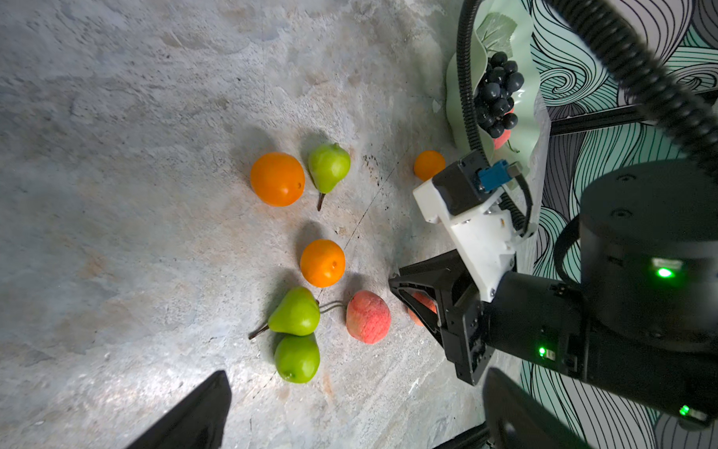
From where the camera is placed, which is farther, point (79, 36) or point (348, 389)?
point (348, 389)

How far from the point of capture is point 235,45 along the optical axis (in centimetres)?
16.4

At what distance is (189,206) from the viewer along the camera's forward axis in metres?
0.149

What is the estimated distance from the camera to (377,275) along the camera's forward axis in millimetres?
264

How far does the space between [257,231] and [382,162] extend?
0.139m

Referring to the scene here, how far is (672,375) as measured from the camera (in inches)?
5.06

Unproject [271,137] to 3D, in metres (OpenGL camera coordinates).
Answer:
(-0.060, 0.055, -0.182)

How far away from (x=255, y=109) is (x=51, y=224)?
0.113 m

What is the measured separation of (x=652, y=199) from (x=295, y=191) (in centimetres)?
17.3

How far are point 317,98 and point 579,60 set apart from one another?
71.7cm

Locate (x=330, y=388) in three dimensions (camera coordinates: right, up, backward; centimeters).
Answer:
(-2.5, -13.2, -22.7)

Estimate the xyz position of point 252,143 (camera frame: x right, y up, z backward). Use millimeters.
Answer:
(-69, 49, -173)

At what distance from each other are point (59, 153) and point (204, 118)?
6.3 cm

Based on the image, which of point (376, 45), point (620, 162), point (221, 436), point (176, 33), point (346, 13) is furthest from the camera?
point (620, 162)

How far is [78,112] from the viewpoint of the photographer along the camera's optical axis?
118mm

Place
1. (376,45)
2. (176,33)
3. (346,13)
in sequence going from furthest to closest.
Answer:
1. (376,45)
2. (346,13)
3. (176,33)

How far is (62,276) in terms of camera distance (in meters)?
0.116

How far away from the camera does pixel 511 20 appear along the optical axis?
0.349m

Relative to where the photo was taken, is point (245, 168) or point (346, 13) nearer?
point (245, 168)

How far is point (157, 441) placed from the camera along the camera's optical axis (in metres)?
0.062

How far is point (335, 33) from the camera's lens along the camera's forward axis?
21.7 centimetres

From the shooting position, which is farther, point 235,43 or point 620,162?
point 620,162

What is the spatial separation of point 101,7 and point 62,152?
0.214ft
